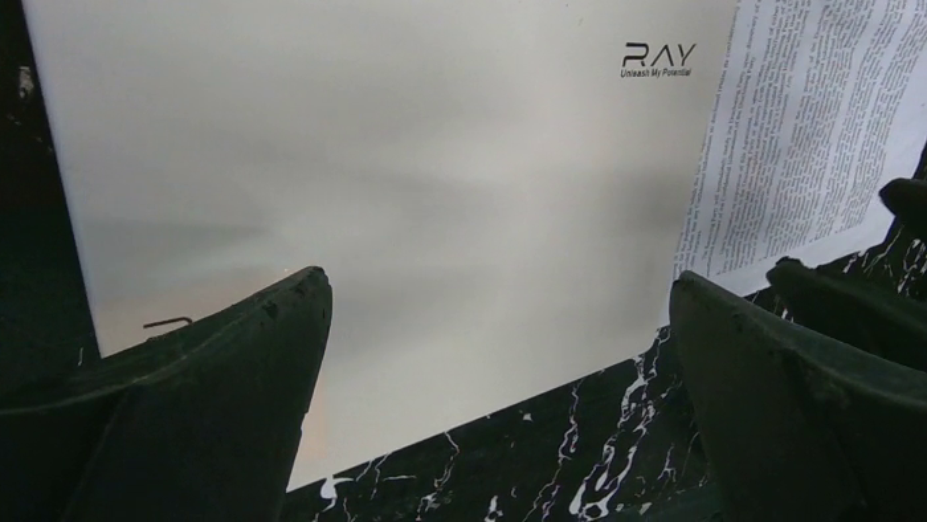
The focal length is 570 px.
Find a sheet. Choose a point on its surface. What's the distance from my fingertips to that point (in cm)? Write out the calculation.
Where the fingertips would meet: at (498, 278), depth ≈ 14.9 cm
Sheet: at (347, 101), depth ≈ 17.5 cm
Forward = object depth − fingertip depth = 17.5 − 14.9 = 2.6 cm
Right of the fingertips ≈ -4.6 cm
Down from the fingertips ≈ -5.1 cm
Distance = √(forward² + right² + down²) = √(2.6² + (-4.6)² + (-5.1)²) = 7.3 cm
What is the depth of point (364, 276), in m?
0.206
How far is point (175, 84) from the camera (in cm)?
15.3
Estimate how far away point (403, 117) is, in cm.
18.4
